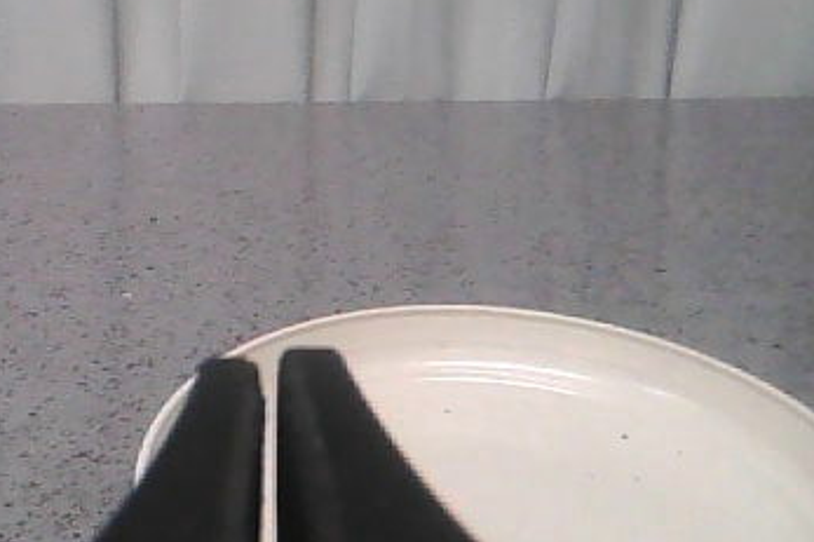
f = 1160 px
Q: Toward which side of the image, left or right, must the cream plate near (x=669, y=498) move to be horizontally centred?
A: left
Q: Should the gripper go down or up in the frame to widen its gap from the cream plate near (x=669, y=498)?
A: up
